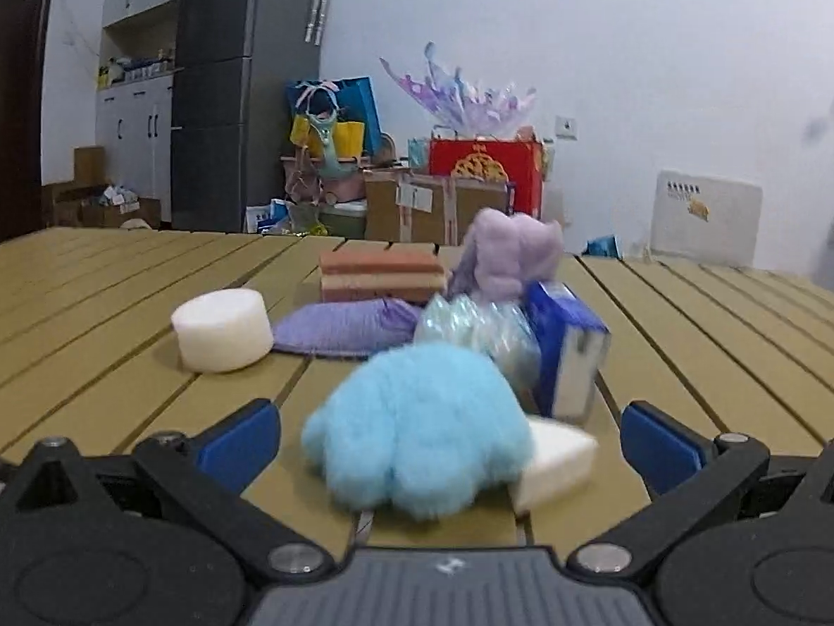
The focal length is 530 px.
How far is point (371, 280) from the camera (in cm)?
41.3
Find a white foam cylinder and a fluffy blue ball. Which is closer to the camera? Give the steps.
White foam cylinder: pixel (222, 327), depth ≈ 28.2 cm
Fluffy blue ball: pixel (425, 426), depth ≈ 18.6 cm
Comparison: 18.6 < 28.2
Closer to the camera: fluffy blue ball
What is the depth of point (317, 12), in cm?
230.9
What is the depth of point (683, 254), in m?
1.971
